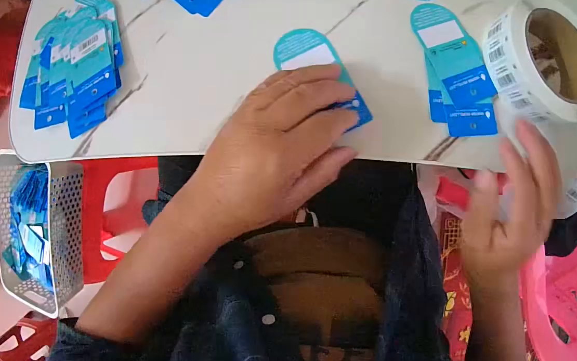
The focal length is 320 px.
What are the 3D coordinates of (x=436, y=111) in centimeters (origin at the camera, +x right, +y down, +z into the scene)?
(11.6, -5.8, 23.2)

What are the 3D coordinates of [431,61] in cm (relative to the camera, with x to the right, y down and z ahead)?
(11.4, -10.0, 23.0)

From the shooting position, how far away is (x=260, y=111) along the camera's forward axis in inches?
8.06

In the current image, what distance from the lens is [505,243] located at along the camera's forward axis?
0.626ft

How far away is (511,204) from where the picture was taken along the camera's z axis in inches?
7.13

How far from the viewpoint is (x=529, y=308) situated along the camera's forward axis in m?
0.438

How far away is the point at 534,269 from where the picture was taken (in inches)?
16.64

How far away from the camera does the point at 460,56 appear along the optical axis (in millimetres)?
228

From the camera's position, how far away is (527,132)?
7.15 inches

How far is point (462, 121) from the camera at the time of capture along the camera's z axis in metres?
0.229

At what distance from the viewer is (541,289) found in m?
0.431
